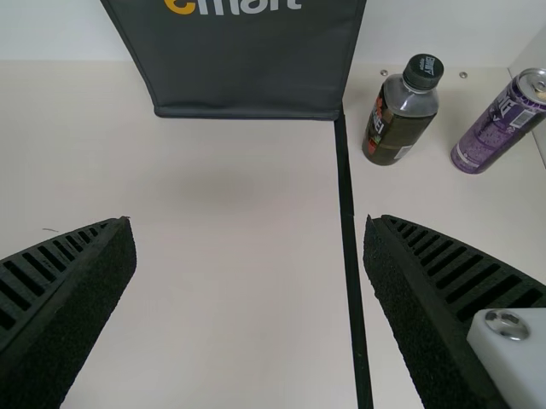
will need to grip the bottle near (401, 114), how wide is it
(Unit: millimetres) About 74 millimetres.
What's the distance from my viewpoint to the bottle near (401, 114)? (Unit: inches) About 15.9 inches.
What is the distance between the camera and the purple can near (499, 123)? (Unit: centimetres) About 41.6 centimetres.
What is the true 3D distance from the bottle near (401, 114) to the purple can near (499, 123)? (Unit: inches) About 5.1 inches.
